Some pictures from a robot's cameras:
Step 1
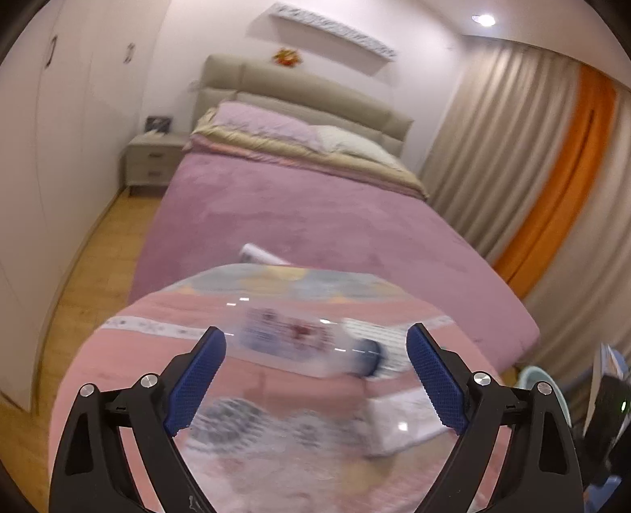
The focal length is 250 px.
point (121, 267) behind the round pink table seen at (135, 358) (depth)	823 millimeters
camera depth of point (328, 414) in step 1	193 millimeters
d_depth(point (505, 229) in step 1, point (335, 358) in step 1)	1317 millimeters
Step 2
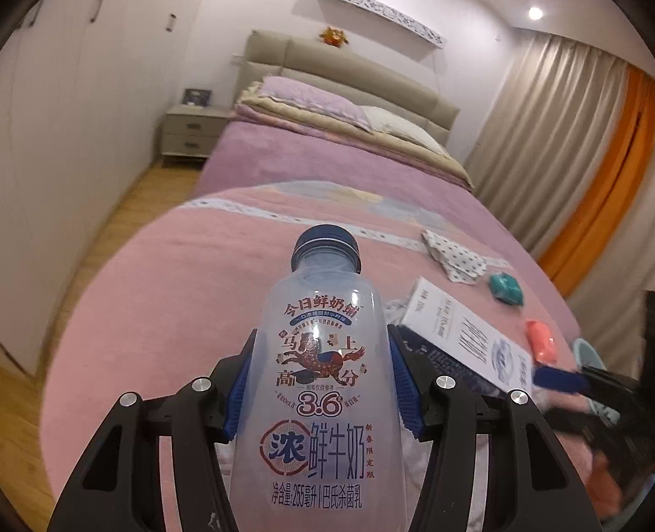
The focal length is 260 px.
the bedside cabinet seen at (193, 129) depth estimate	1428 millimeters
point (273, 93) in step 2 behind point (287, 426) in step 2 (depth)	1100 millimeters
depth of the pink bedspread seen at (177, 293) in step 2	144 millimeters
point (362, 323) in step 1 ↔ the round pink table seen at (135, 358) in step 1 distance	252 millimeters
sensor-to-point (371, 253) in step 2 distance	240 millimeters
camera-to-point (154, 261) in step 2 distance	152 millimeters
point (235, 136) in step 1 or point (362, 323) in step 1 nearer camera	point (362, 323) in step 1
